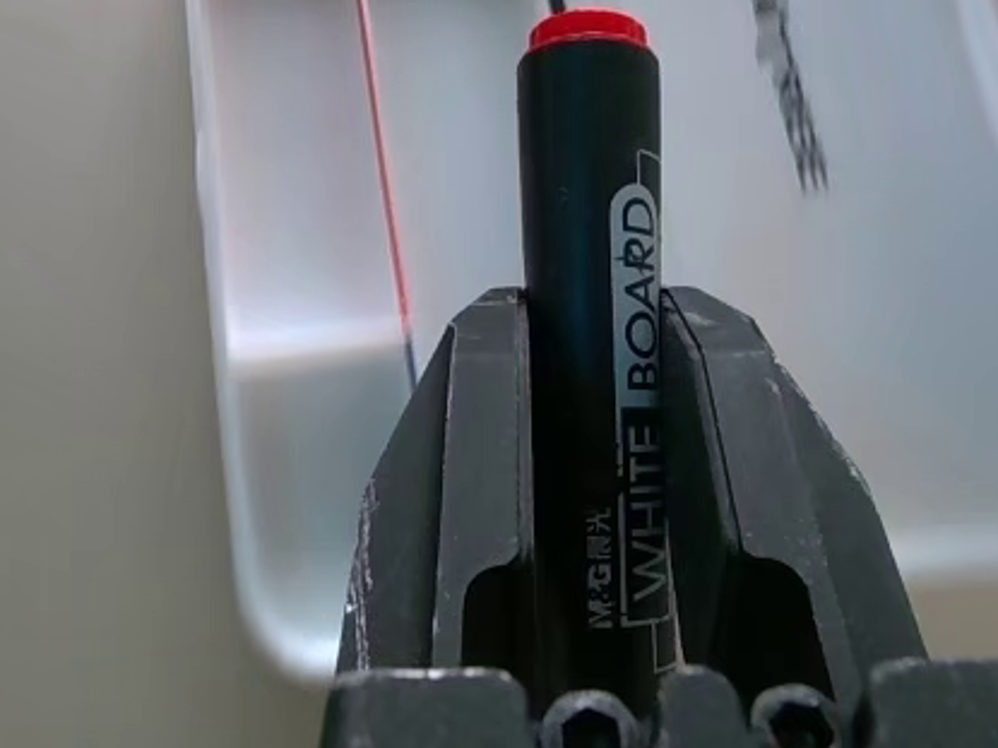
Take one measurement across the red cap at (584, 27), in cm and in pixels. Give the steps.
Real size ~ 1.3 cm
Opposite edges: (534, 29), (642, 25)
Apparent size = sqrt((642 - 534)**2 + (29 - 25)**2) = 108 px
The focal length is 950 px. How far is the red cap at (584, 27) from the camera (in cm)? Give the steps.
Distance = focal length * real size / apparent size = 950 * 1.3 / 108 = 11.4 cm
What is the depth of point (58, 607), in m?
0.178
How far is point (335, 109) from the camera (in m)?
0.223
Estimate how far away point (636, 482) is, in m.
0.105
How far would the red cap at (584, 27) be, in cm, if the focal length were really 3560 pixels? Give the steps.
Distance = focal length * real size / apparent size = 3560 * 1.3 / 108 = 42.9 cm
